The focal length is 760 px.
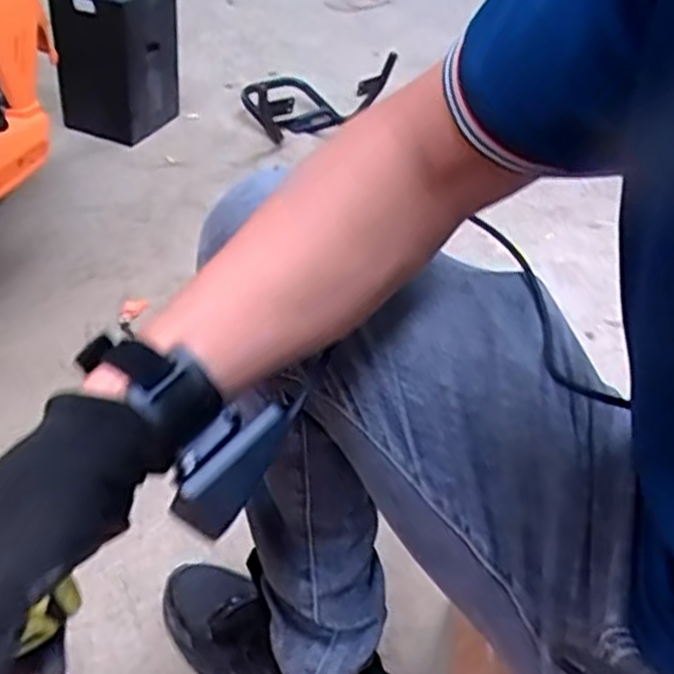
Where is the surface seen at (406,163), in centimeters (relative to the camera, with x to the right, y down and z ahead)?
(3.6, -9.0, 39.4)

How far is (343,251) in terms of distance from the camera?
396 millimetres

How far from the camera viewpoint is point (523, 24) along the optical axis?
32.6 cm

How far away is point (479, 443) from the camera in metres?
0.463

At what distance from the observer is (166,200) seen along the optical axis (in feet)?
4.394

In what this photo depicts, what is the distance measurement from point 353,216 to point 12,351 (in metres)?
0.784

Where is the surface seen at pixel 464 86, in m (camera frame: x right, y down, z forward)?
(0.060, -0.119, 0.361)

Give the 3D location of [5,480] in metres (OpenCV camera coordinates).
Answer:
(-0.146, 0.063, 0.335)

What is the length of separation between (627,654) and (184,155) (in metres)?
1.284

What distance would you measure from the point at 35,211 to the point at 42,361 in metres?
0.354

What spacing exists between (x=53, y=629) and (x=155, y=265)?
2.868 feet

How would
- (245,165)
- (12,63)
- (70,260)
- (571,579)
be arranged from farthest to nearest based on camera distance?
(245,165) > (70,260) > (12,63) > (571,579)

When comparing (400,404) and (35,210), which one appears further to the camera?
(35,210)

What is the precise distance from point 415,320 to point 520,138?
15.4 centimetres

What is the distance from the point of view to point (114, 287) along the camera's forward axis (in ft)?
3.743

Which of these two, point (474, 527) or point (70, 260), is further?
point (70, 260)

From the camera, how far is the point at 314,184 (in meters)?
0.400

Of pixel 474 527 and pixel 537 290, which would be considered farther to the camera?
pixel 537 290

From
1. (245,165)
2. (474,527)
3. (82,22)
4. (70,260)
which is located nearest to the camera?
(474,527)

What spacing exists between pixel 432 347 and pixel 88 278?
80.2cm

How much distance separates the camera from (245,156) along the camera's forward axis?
1.485 meters

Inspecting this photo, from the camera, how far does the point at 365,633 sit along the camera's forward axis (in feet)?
1.929

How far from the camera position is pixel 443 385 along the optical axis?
462 millimetres
